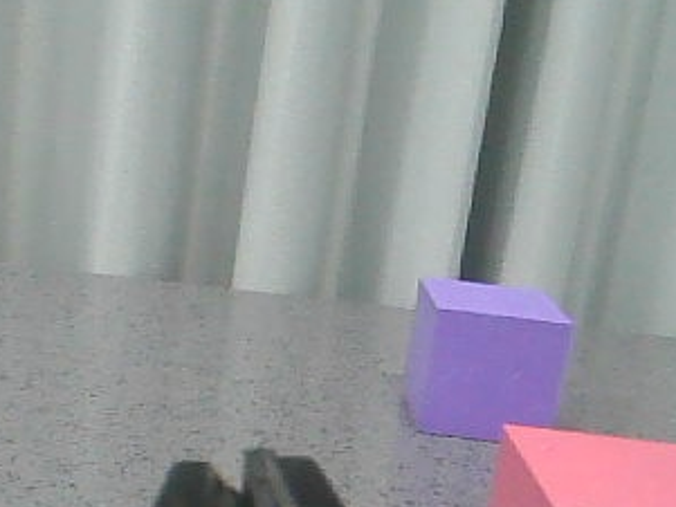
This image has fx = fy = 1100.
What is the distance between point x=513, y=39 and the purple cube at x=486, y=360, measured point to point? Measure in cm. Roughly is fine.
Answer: Between point x=513, y=39 and the purple cube at x=486, y=360, the distance is 30cm.
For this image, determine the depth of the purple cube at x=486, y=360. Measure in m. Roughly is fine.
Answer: The range from the camera to the purple cube at x=486, y=360 is 0.50m.
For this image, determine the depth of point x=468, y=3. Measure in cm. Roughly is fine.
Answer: The range from the camera to point x=468, y=3 is 70cm.
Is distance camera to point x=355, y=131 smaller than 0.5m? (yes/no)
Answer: no
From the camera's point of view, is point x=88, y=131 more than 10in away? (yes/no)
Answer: yes
